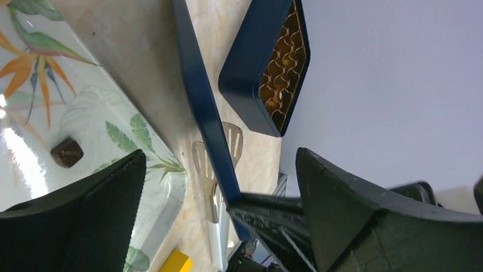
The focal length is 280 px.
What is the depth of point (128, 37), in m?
0.237
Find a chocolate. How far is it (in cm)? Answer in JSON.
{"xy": [67, 153], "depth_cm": 19.8}
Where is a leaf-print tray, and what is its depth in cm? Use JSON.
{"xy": [33, 93], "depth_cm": 17.7}
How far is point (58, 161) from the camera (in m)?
0.197
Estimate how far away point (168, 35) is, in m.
0.277
